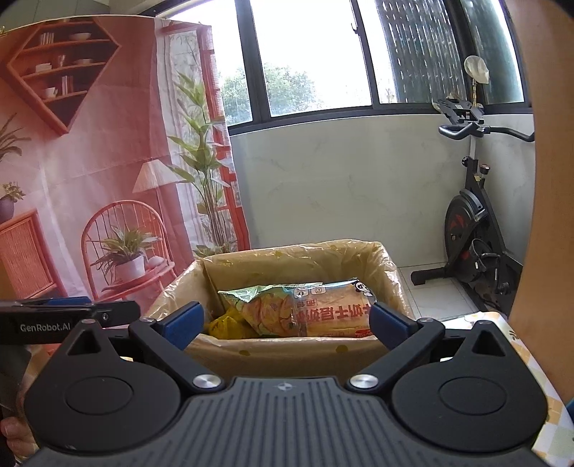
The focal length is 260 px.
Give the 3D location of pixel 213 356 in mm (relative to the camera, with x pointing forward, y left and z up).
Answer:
(237, 70, -116)

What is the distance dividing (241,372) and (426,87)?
186.7 centimetres

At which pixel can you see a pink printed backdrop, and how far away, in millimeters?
[90, 162], 796 millimeters

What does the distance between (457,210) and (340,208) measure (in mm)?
703

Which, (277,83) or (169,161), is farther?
(277,83)

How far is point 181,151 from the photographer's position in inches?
44.87

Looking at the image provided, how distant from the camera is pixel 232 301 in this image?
1.218 feet

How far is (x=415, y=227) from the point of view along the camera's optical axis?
1555mm

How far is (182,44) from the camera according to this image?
1025mm

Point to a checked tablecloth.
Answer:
(528,358)

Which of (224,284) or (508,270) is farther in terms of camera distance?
(508,270)

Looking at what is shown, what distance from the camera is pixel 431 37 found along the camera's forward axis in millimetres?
1224

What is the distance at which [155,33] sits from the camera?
88.5 centimetres

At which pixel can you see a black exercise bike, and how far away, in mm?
[474, 252], 806 mm

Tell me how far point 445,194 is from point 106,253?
182.9 cm

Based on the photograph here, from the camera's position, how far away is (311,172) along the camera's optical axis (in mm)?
1556

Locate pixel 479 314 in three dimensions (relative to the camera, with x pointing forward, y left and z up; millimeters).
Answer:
(461, -432, -171)

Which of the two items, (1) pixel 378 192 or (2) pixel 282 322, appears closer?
(2) pixel 282 322

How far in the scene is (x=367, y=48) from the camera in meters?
1.33

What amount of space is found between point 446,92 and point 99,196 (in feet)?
6.67
